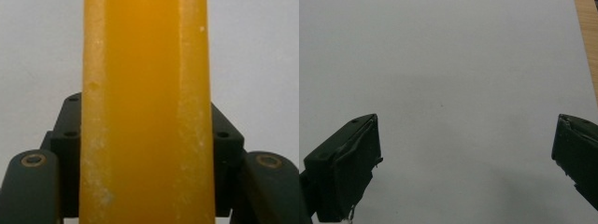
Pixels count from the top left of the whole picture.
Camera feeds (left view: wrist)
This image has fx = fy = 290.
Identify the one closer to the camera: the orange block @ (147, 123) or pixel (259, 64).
The orange block @ (147, 123).

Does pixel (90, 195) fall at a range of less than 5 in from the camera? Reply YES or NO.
YES.

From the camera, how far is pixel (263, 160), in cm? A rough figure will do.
~8 cm.

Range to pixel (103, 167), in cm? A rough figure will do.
~7 cm.

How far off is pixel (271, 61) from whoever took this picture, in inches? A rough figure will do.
~8 in.

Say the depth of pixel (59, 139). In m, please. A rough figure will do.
~0.08 m.

